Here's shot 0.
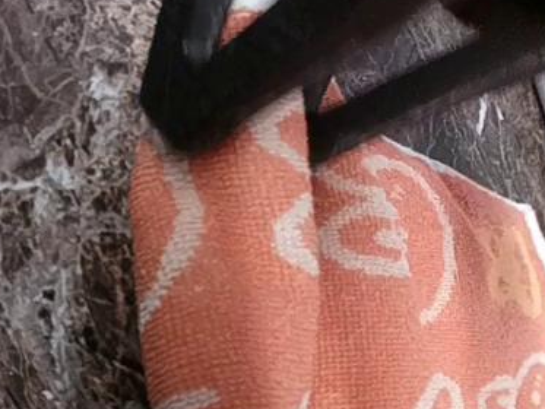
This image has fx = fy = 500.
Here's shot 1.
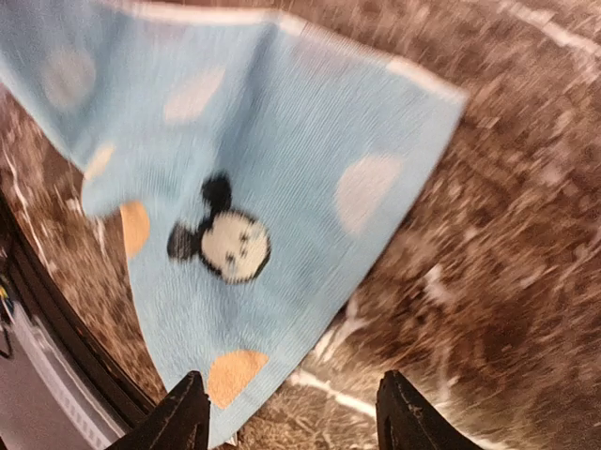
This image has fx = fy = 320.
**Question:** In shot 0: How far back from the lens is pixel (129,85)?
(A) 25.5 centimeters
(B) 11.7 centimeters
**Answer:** (B) 11.7 centimeters

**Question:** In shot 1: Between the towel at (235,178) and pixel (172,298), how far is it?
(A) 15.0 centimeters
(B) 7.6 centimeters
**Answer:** (B) 7.6 centimeters

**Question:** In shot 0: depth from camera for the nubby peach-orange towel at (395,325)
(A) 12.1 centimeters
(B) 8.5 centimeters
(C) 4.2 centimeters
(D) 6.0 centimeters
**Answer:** (A) 12.1 centimeters

